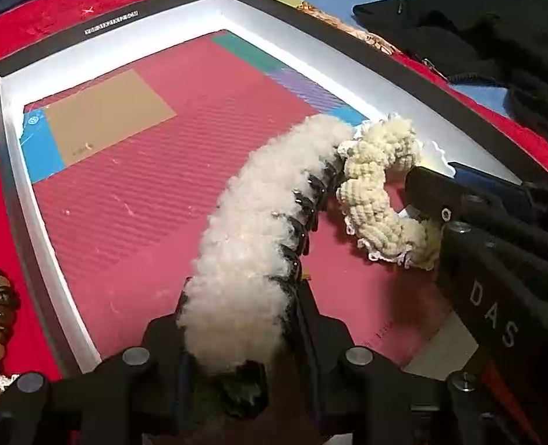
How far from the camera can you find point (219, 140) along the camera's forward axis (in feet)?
0.604

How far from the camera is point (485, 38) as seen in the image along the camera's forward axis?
0.293 m

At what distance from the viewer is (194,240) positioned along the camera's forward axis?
147 millimetres

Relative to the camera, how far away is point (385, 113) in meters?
0.200

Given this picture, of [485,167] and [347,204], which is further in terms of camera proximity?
[485,167]

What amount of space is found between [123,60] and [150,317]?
0.667 ft

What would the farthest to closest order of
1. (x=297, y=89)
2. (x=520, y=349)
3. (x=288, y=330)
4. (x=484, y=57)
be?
(x=484, y=57)
(x=297, y=89)
(x=288, y=330)
(x=520, y=349)

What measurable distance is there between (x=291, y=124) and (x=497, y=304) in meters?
0.149

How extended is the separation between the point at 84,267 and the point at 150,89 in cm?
13.1

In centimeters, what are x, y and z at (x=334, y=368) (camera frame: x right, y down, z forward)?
(1.4, 3.4, 7.7)

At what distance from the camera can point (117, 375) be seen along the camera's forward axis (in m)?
0.067

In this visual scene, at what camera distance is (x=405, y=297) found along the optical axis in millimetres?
134

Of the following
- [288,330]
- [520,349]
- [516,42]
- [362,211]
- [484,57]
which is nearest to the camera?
[520,349]

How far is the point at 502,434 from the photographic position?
51 mm

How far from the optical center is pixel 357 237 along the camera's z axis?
143 millimetres

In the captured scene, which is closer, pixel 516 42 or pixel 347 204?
pixel 347 204

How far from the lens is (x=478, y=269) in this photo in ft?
0.261

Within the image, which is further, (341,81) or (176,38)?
(176,38)

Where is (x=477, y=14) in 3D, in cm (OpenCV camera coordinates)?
(23.5, -22.4, 30.1)

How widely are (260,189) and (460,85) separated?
256 millimetres

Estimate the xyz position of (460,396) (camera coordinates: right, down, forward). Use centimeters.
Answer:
(4.1, 3.8, 6.3)

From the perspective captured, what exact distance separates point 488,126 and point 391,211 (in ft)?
0.279
